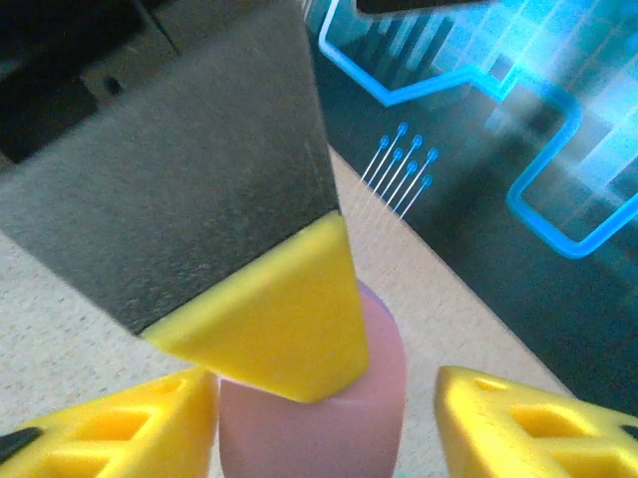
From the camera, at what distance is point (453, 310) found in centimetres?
57.1

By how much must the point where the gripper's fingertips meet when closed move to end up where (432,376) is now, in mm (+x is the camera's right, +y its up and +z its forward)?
(132, -126, 373)

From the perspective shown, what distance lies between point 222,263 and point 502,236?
590 mm

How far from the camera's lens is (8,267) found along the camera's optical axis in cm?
36.1

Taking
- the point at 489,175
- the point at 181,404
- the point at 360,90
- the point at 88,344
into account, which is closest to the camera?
the point at 181,404

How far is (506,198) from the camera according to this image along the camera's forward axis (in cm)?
56.0

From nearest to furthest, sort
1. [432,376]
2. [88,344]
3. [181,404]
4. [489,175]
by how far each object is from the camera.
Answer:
[181,404]
[88,344]
[432,376]
[489,175]

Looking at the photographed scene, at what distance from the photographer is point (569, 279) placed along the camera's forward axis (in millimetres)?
519

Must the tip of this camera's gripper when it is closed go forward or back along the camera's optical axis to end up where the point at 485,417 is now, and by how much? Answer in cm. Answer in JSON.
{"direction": "back", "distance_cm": 2.6}

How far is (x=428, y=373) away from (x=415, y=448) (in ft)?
0.320

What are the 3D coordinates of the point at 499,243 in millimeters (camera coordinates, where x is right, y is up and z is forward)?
(268, -1, 580)

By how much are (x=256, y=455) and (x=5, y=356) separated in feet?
1.089

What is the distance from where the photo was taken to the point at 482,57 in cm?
54.7

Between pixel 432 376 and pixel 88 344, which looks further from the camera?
pixel 432 376

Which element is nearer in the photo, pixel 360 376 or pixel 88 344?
pixel 360 376

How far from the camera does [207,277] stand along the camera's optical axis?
0.190 ft

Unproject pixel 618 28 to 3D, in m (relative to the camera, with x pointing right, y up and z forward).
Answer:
(0.336, 0.242, 0.437)

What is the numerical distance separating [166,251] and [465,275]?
0.630 metres

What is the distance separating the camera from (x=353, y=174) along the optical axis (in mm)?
746

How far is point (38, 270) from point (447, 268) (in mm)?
553

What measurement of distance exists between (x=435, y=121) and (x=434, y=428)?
0.446 meters

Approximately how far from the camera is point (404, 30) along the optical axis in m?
0.626

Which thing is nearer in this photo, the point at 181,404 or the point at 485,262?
the point at 181,404

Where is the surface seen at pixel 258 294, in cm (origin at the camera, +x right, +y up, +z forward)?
(-0.9, -0.8, 5.8)

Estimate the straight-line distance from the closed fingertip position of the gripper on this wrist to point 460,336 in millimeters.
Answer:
494

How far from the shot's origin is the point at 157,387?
0.260 ft

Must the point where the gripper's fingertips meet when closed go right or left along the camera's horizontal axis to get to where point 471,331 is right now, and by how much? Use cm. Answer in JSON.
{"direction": "right", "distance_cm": 21.3}
